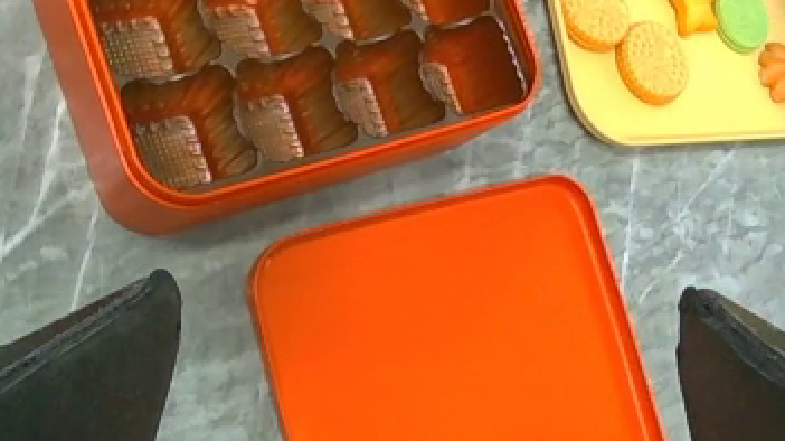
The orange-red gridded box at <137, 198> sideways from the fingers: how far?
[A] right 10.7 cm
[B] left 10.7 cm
B
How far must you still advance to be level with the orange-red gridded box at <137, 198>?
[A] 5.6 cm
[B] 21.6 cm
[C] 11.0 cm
C
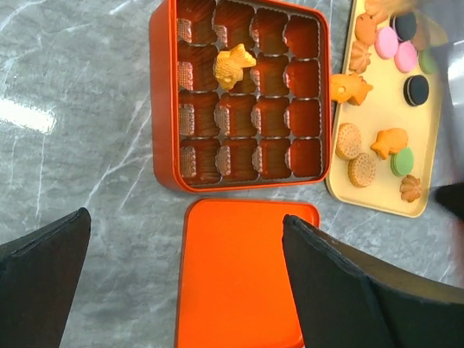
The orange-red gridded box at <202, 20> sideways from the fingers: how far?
right 0.7 cm
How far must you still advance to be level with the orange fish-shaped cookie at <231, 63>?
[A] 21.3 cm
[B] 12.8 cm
A
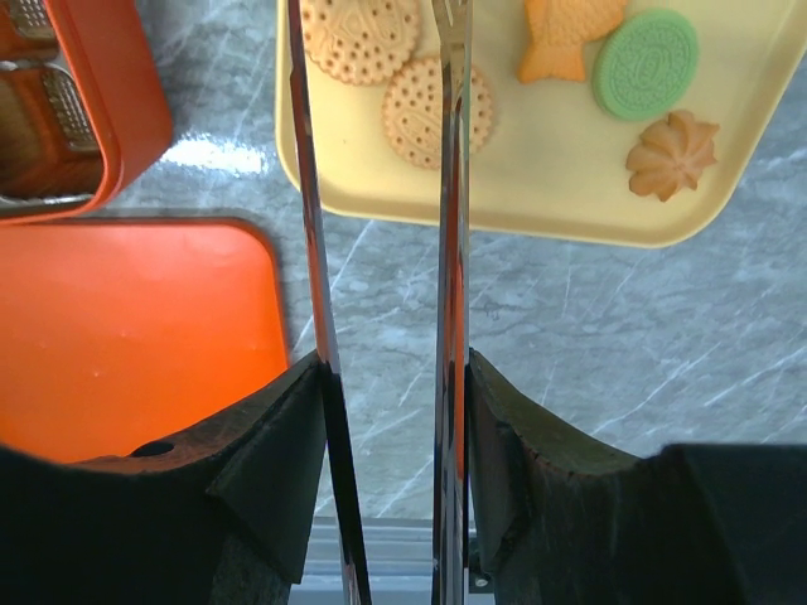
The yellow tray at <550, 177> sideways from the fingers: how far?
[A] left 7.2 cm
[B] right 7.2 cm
B
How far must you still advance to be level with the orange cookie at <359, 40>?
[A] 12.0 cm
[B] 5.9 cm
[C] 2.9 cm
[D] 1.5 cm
A
